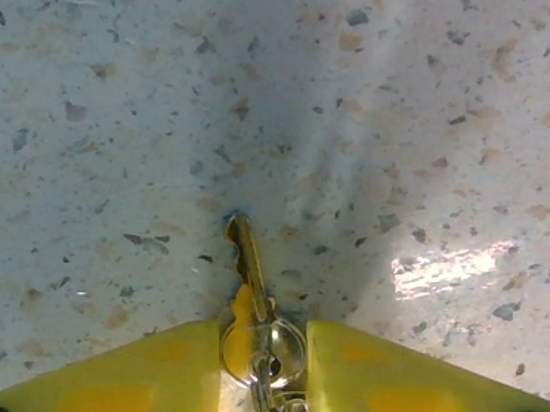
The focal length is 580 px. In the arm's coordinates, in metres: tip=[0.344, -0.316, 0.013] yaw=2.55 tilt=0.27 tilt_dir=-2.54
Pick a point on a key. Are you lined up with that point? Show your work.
Key: at (249, 265)
Where the gripper would land: (262, 349)
Offset right in the image ≈ -0.002 m
Offset up in the image ≈ 0.016 m
Image right, in the arm's axes = (cos(yaw), sin(yaw)) = (cos(2.55), sin(2.55)) = (-0.830, 0.558)
Image up, in the arm's axes = (-sin(yaw), cos(yaw)) = (-0.558, -0.830)
Move = offset right × image right + offset up × image up = -0.002 × (-0.830, 0.558) + 0.016 × (-0.558, -0.830) = (-0.007, -0.014) m
Goal = tip + move = (0.344, -0.316) + (-0.007, -0.014) = (0.337, -0.330) m
Length of the move = √((-0.007)² + (-0.014)²) = 0.016 m
Lined up (within 0.02 m)? 0.016 < 0.02, so yes
